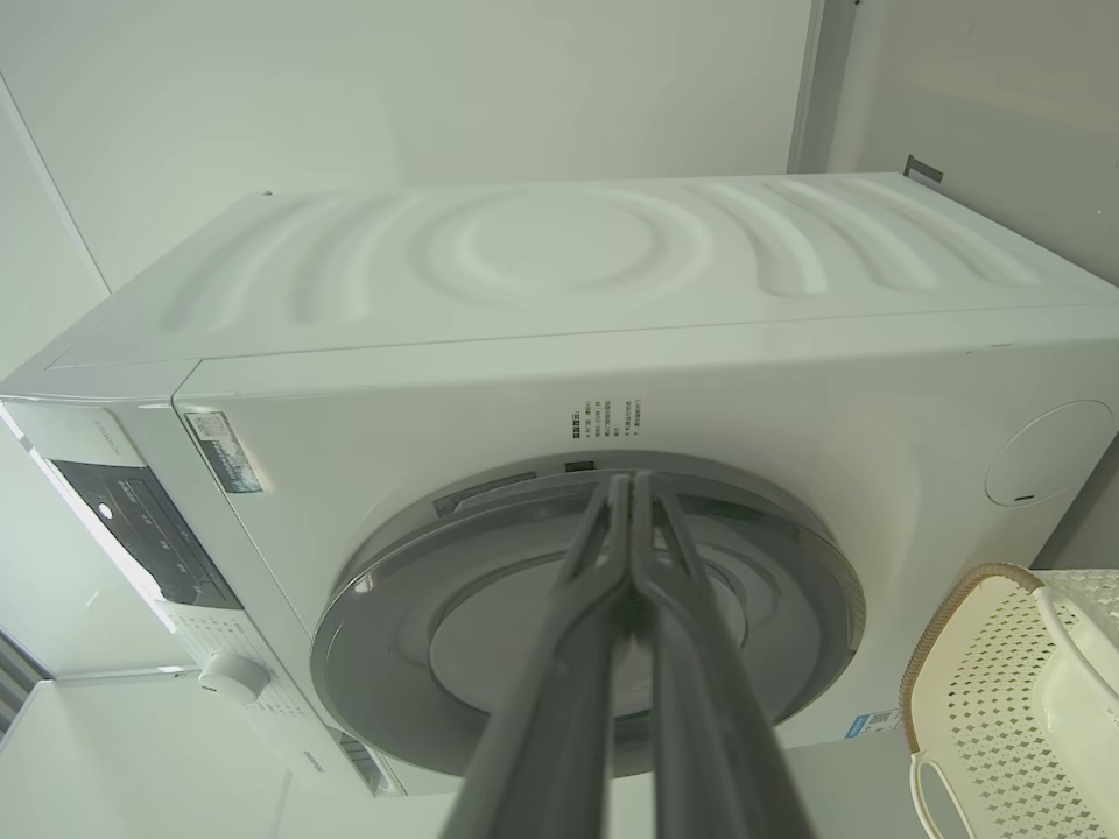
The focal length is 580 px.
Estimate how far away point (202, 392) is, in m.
0.327
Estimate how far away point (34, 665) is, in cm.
126.3
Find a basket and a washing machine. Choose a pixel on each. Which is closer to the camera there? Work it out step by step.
Basket: pixel (1036, 738), depth: about 57.5 cm
Washing machine: pixel (326, 423), depth: about 34.8 cm
Comparison: 34.8 < 57.5
Closer to the camera: washing machine
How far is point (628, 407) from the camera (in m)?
0.378
